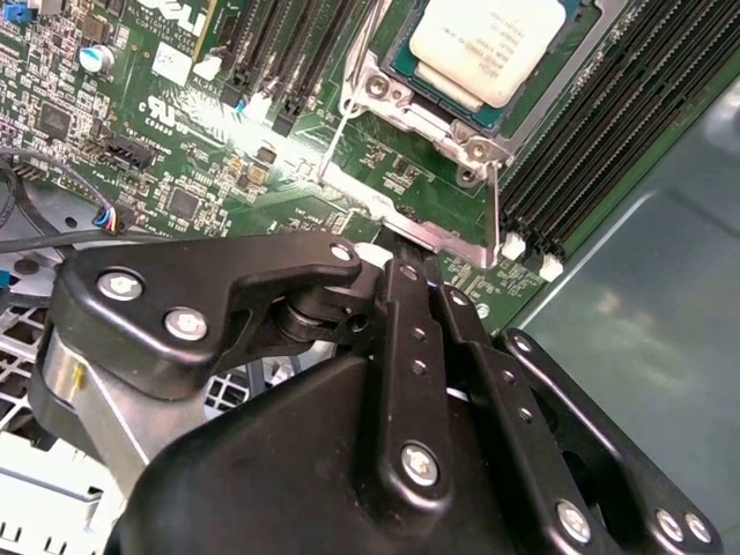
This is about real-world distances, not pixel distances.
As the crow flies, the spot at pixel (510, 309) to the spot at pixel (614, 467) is 13.8 cm.
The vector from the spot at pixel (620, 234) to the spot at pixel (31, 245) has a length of 24.8 cm.
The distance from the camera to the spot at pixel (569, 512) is 6.6 cm.
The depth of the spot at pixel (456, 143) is 18.1 cm.
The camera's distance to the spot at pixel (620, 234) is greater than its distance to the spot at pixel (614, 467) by 9.9 cm.
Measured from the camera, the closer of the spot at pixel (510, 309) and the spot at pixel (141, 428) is the spot at pixel (141, 428).
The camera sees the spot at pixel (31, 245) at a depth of 19.3 cm.
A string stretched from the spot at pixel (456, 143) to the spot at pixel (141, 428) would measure 15.3 cm.
